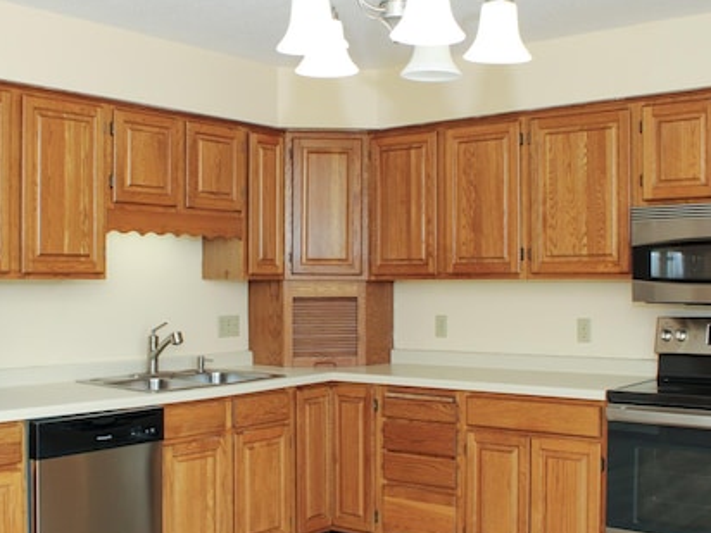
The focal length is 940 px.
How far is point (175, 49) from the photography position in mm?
4155

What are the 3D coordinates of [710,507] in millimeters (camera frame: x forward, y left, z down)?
(3471, -1286, 878)

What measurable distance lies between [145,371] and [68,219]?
3.07ft

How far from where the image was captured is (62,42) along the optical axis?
3699 millimetres

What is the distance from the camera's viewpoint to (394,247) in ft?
15.3

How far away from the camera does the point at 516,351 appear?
461 centimetres

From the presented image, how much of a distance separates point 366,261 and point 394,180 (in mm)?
428

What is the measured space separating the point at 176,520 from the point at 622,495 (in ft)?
5.73

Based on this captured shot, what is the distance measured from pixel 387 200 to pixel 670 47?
1.48m

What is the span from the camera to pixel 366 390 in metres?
4.39

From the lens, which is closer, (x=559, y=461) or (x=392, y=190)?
(x=559, y=461)

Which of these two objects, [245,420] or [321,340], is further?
[321,340]

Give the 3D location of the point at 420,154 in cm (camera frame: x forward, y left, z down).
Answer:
(459, -31, -54)

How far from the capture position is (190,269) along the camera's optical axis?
4.62 meters

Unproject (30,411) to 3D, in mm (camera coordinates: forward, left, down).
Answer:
(3197, 1125, 501)

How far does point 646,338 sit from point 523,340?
60 centimetres

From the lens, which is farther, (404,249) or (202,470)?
(404,249)

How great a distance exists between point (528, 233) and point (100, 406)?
2.02 metres

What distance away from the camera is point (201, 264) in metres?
4.67

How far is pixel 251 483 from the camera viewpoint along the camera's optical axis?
4049 millimetres

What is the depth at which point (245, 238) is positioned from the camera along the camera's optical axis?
4.49 m
